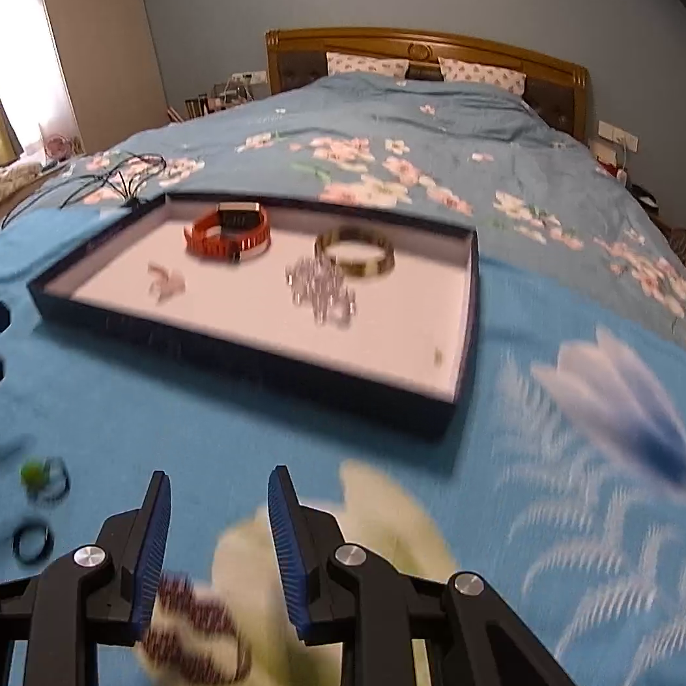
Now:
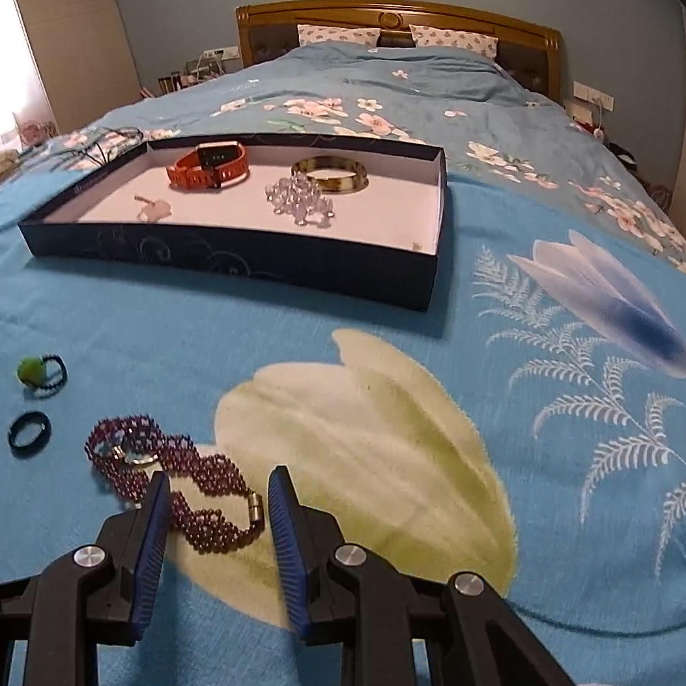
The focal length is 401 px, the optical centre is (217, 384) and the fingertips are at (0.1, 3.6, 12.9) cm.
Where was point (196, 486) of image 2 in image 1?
[191, 625]
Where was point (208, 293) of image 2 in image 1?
[217, 401]
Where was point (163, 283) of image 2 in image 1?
[172, 381]
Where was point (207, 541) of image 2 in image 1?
[199, 678]
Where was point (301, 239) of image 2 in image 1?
[317, 368]
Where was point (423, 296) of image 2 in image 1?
[438, 427]
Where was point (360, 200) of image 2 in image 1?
[385, 291]
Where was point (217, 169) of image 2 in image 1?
[237, 238]
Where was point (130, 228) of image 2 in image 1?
[139, 321]
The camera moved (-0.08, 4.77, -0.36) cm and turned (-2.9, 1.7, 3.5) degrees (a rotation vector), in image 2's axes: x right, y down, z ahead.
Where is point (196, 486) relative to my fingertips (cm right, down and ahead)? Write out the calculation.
In image 1: (191, 625)
Lens distortion: too large to triangulate
Depth by eye ~ 13.7 cm
Right of the camera = (x - centre x) * depth / focal length = (196 - 217) * 13.7 / 401 = -0.7 cm
Down from the camera = (y - centre y) * depth / focal length = (486 - 384) * 13.7 / 401 = 3.5 cm
From the fingertips = (right, down, depth) - fingertips = (-0.7, 3.5, 13.7) - (0.1, 3.6, 12.9) = (-0.8, -0.1, 0.8) cm
Would closing now pinch that exact spot? maybe
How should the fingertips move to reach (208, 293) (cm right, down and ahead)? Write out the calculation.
In image 1: (217, 401)
Lens distortion: small
With the camera's turn undone = (217, 401) rotated by (2.9, -1.7, -3.5) degrees = (206, 381)
Parallax in y = 381 - 293 = 88 px
Pixels from centre = 381 - 384 = -3 px
Depth = (focal length * move down - pixels from centre * move ahead) / parallax = (401 * 4.77 - (-3) * (-0.36)) / 88 = (1912.77 - 1.08) / 88 = 1911.69 / 88 = 21.7 cm
Right of the camera = (x - centre x) * depth / focal length = (208 - 217) * 21.7 / 401 = -0.5 cm
Down from the camera = (y - centre y) * depth / focal length = (293 - 384) * 21.7 / 401 = -4.9 cm
From the fingertips = (right, down, depth) - fingertips = (-0.5, -4.9, 21.7) - (0.1, 3.6, 12.9) = (-0.6, -8.5, 8.8) cm
Would closing now pinch that exact spot? no
